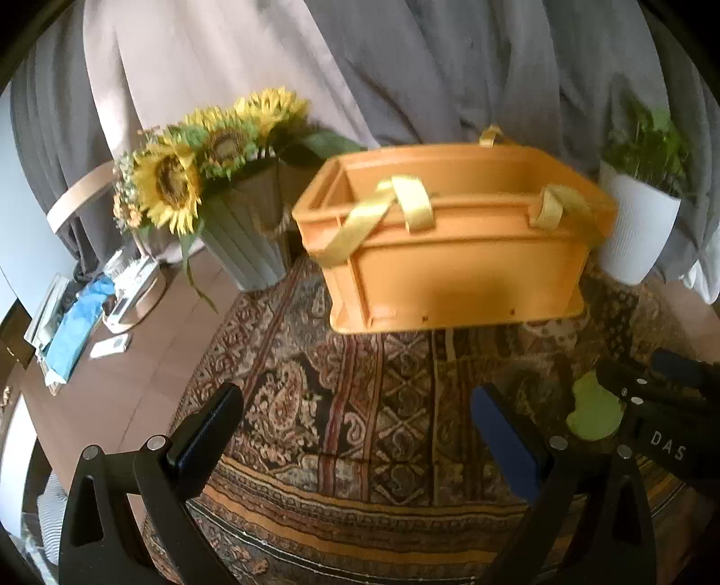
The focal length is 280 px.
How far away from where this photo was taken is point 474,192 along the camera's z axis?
32.5cm

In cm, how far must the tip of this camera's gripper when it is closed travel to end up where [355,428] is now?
11.2

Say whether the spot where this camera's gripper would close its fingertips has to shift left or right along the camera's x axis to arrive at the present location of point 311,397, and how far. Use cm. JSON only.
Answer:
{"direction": "left", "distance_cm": 4.2}

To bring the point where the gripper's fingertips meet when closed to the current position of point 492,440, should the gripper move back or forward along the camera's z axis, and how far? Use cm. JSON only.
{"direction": "back", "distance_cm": 4.9}

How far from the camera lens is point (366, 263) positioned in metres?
0.237

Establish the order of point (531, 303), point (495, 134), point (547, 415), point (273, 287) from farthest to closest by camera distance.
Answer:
point (273, 287) → point (495, 134) → point (531, 303) → point (547, 415)

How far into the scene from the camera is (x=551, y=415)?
183mm

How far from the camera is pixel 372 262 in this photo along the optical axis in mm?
234

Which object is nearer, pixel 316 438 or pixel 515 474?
pixel 515 474

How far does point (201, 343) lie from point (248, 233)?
16.0 centimetres

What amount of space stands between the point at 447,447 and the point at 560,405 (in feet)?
0.368

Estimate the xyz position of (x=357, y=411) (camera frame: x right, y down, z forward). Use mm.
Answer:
(0, 92, 229)

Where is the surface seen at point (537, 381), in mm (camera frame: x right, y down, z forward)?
(167, 70, 209)

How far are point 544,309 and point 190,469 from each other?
31.3 centimetres

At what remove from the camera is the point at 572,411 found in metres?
0.176

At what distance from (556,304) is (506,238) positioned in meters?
0.117

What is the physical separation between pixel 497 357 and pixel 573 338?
98 mm

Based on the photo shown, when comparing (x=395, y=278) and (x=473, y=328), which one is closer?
(x=395, y=278)

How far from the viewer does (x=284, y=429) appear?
8.96 inches

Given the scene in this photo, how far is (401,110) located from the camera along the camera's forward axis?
0.340 metres

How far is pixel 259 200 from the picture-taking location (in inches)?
11.61

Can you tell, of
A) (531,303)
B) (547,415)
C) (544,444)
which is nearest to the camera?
(544,444)

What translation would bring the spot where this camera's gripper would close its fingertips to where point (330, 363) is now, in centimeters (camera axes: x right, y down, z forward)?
(-2.7, 2.3, 14.2)

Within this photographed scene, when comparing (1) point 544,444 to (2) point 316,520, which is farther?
(2) point 316,520

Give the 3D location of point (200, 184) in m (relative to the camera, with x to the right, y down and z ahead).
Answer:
(-0.141, -0.109, 0.203)

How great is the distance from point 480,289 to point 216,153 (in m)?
0.280

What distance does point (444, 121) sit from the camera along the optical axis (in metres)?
0.314
